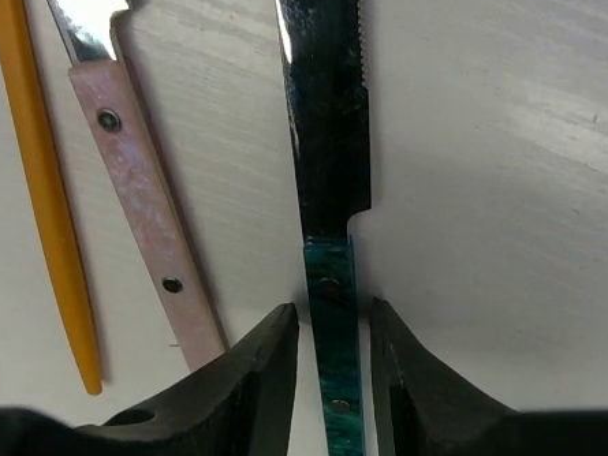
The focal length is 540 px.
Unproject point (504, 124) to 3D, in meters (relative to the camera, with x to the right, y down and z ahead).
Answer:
(0.044, -0.022, 0.115)

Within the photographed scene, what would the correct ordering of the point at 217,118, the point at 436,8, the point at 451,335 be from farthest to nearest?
the point at 451,335, the point at 217,118, the point at 436,8

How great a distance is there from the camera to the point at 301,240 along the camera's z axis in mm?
142

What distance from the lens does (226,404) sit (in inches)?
3.19

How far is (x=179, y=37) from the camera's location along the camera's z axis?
0.120 m

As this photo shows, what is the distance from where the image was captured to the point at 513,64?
0.354 feet

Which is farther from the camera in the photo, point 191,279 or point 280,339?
point 191,279

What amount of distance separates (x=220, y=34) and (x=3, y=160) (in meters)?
0.071

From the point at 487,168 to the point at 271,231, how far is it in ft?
0.186

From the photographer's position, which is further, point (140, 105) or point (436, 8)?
point (140, 105)

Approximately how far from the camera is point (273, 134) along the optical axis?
127 mm

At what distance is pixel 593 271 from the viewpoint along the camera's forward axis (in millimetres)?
129

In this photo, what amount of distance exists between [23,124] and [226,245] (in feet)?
0.183

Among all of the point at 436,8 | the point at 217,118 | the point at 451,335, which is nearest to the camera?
the point at 436,8

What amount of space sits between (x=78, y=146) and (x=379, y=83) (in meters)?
0.077

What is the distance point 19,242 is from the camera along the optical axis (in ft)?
0.531

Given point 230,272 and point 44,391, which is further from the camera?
point 44,391

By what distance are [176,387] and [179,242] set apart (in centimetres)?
6.1

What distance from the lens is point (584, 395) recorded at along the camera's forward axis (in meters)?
0.152

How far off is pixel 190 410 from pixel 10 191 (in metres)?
0.104

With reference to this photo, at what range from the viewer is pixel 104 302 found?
0.169m

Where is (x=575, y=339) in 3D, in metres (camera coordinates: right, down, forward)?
(0.075, 0.031, 0.142)

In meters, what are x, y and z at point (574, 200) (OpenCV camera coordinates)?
(0.063, -0.007, 0.120)
